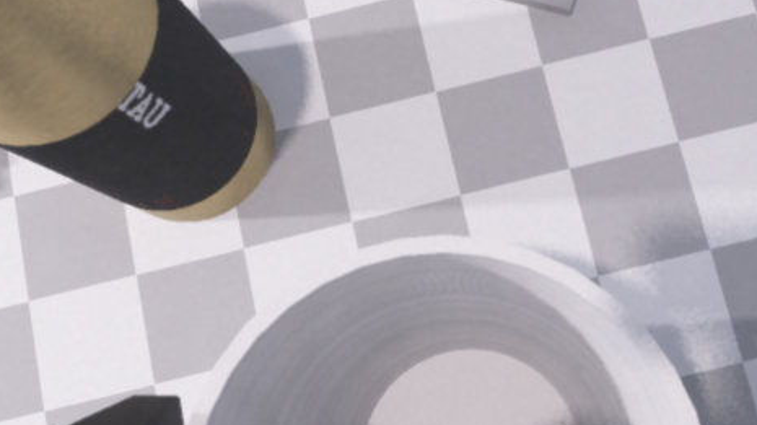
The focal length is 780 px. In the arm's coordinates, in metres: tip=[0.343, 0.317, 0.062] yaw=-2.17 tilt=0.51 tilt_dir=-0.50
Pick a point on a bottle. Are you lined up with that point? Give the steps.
Bottle: at (38, 33)
Going straight down, the gripper lands at: (496, 408)
Gap right in the picture ~ -0.072 m
Gap up in the picture ~ 0.062 m
Picture right, in the arm's axes = (cos(yaw), sin(yaw)) = (cos(-2.17), sin(-2.17)) = (-0.564, -0.826)
Picture up, in the arm's axes = (-sin(yaw), cos(yaw)) = (0.826, -0.564)
Move = gap right * picture right + gap up * picture up = -0.072 * (-0.564, -0.826) + 0.062 * (0.826, -0.564) = (0.092, 0.025) m
Target = tip + move = (0.343, 0.317) + (0.092, 0.025) = (0.435, 0.342) m
Length of the move = sqrt(0.092**2 + 0.025**2) = 0.095 m
Lined up (within 0.02 m)? 0.095 >= 0.02, so no
